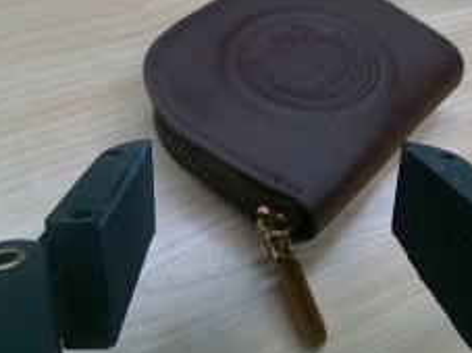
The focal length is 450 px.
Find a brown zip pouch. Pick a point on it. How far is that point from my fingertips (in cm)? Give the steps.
Where the fingertips would meet: pixel (271, 177), depth ≈ 11.4 cm
Brown zip pouch: pixel (298, 75), depth ≈ 15.2 cm
Forward = object depth - fingertip depth = 15.2 - 11.4 = 3.8 cm
Right of the fingertips ≈ 1.2 cm
Down from the fingertips ≈ -3.2 cm
Total distance = sqrt(forward^2 + right^2 + down^2) = sqrt(3.8^2 + 1.2^2 + (-3.2)^2) = 5.1 cm
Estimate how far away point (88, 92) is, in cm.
17.6
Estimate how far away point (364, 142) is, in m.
0.140
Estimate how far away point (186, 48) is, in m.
0.157
